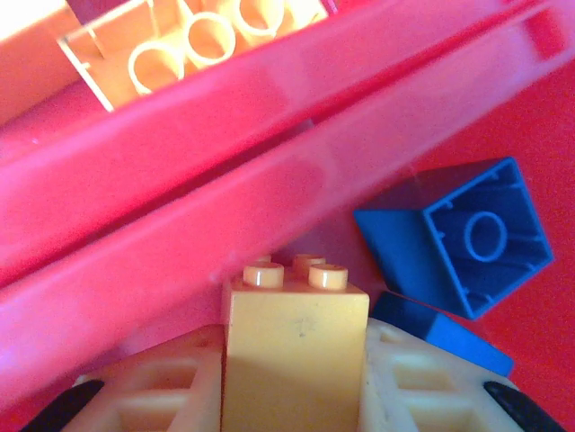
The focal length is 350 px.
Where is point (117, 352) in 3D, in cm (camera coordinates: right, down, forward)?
(-5.1, 4.1, 10.5)

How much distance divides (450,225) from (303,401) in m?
0.060

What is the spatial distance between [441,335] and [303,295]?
0.175 ft

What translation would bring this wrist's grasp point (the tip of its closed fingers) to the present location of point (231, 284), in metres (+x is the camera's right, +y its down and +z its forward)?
(-0.013, -0.019, -0.018)

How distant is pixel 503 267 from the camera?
101mm

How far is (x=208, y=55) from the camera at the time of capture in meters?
0.103

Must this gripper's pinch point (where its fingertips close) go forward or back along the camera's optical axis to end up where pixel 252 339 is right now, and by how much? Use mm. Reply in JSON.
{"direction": "back", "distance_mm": 23}

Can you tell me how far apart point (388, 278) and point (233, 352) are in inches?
2.74

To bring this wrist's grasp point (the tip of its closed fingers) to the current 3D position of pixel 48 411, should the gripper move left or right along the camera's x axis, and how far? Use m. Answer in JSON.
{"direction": "left", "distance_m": 0.039}

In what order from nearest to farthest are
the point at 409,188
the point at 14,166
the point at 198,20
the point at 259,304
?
1. the point at 14,166
2. the point at 259,304
3. the point at 198,20
4. the point at 409,188

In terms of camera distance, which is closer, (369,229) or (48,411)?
(48,411)

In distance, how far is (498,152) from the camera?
0.357ft

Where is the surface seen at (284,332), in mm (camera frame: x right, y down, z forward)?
(0, 24, 72)

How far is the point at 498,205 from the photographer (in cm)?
10.2

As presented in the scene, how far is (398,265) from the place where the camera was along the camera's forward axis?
0.367 feet

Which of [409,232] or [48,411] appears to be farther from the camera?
[409,232]

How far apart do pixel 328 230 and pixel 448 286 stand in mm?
44

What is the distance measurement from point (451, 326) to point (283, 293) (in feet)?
0.195

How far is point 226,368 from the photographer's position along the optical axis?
0.230 feet

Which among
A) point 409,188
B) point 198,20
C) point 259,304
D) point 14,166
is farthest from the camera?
point 409,188

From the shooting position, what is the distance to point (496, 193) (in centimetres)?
10.1

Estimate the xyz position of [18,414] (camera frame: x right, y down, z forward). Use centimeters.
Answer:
(-7.2, 5.3, 9.4)

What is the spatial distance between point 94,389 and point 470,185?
0.095 metres

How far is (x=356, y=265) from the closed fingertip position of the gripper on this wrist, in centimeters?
4.4

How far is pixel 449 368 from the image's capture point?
0.067m

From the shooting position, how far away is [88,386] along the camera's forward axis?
61mm

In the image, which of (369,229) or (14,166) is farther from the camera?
(369,229)
